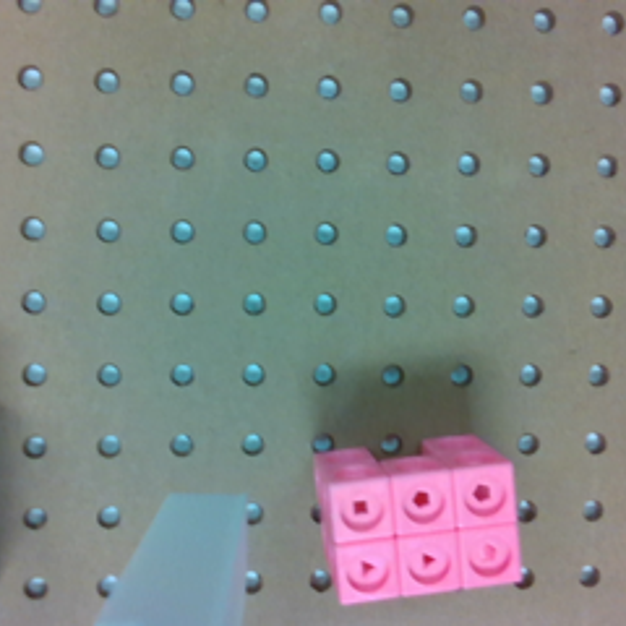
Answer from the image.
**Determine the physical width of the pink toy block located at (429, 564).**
0.017 m

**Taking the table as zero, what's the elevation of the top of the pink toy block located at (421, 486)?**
0.037 m

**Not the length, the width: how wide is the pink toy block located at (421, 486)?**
0.018 m

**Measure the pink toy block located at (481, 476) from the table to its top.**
0.037 m

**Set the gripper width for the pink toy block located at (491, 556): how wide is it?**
0.018 m

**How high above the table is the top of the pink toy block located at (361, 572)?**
0.037 m

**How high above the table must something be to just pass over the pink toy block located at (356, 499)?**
0.037 m

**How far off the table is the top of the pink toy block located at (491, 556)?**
0.037 m

